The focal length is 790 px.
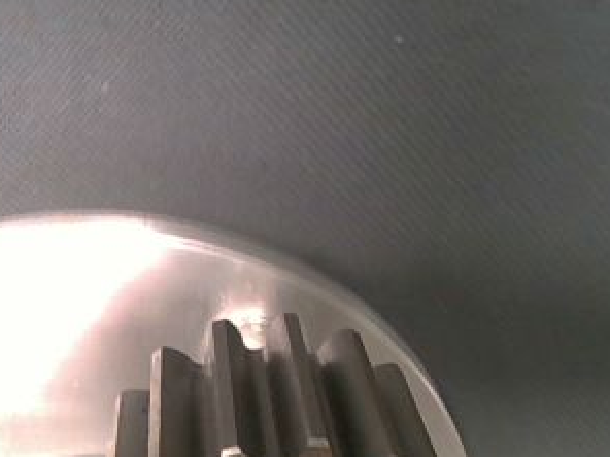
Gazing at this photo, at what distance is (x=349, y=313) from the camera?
0.420 ft

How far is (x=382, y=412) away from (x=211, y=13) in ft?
0.193

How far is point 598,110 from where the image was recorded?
124 millimetres

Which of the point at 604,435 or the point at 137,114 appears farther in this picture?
the point at 604,435

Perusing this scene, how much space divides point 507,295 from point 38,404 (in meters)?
0.080

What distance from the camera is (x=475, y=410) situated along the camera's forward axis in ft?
0.475

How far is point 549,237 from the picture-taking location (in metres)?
0.132

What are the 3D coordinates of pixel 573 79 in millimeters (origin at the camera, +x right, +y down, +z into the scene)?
(38, -21, 121)

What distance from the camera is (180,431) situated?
85mm

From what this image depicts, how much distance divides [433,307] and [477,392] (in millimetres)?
20

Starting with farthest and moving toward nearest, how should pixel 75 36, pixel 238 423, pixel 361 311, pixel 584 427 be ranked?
pixel 584 427 > pixel 361 311 > pixel 75 36 > pixel 238 423

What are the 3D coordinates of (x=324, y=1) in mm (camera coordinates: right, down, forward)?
(2, -31, 112)

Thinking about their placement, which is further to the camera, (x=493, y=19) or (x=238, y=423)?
(x=493, y=19)

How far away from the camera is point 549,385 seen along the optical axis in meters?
0.145

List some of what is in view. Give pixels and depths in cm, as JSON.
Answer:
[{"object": "plate", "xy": [13, 355], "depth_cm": 12.2}]

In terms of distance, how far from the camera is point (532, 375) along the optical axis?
143 mm

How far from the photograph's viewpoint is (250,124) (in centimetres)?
11.8

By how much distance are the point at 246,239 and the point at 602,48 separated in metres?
0.058
